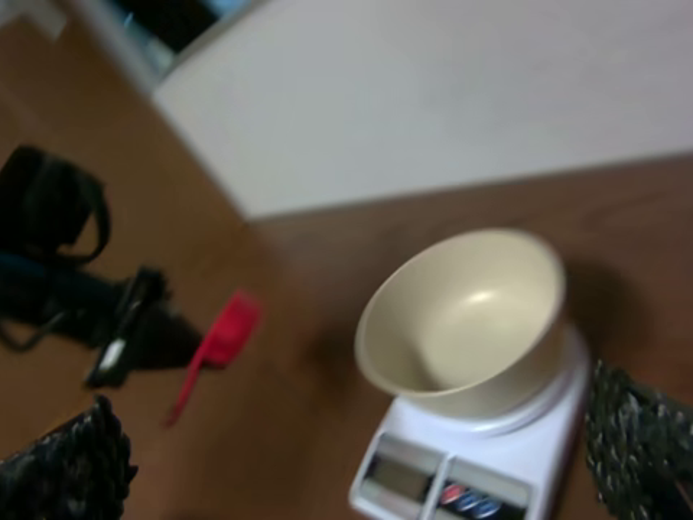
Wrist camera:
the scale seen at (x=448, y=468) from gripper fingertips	11.9 in
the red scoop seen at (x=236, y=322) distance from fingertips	12.5 in
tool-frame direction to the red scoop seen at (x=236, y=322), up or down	down
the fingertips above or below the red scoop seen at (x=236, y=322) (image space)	below
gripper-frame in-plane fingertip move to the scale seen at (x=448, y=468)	right by 3.2 in, down by 8.8 in
